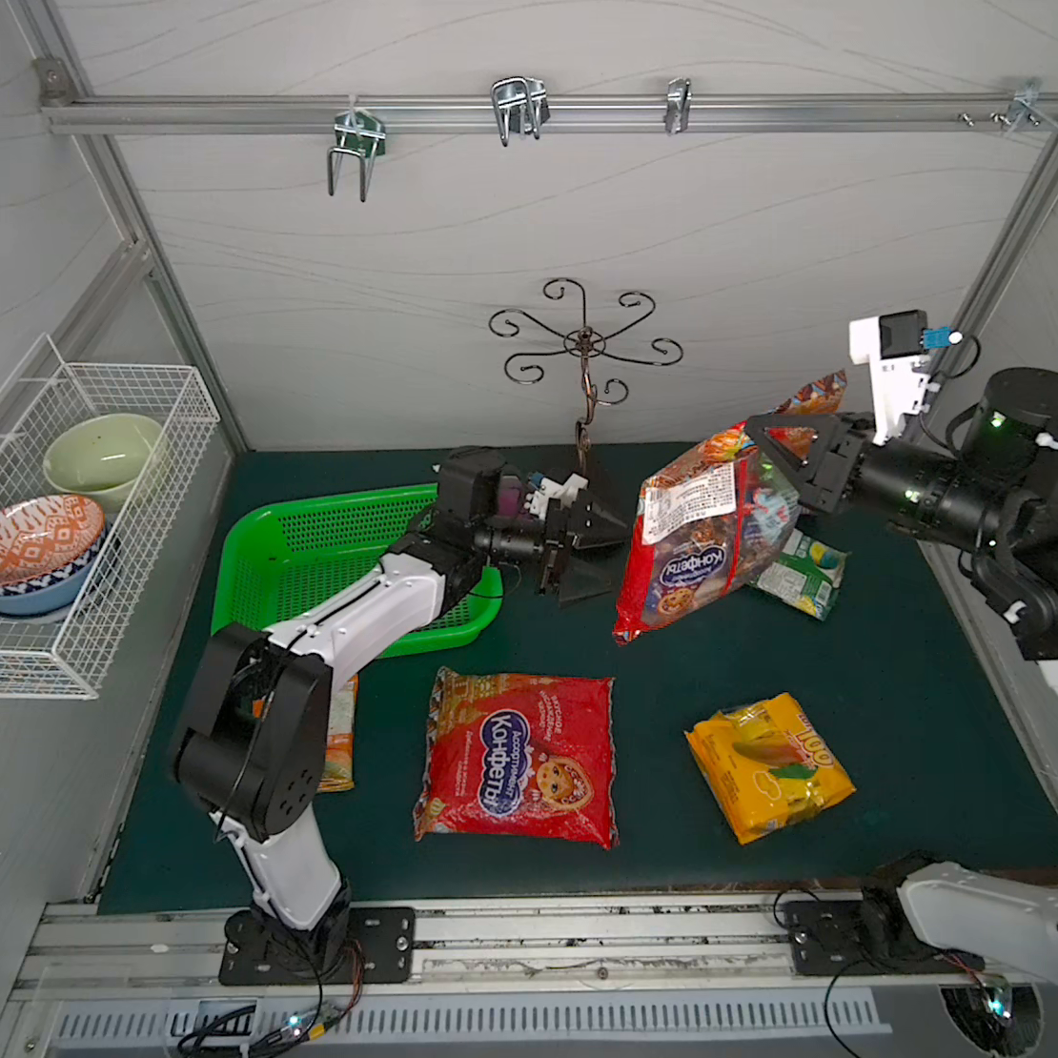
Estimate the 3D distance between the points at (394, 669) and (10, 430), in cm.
50.9
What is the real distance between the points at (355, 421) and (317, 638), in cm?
76.0
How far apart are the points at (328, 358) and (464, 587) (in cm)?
61.2
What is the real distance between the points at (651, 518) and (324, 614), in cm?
27.3
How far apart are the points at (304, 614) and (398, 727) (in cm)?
40.1
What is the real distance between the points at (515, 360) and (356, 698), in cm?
49.0
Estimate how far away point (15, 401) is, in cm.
72.7
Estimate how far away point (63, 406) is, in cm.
77.0
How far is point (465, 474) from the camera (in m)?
0.685
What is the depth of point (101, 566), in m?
0.606
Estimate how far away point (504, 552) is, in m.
0.741
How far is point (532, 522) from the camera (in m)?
0.757
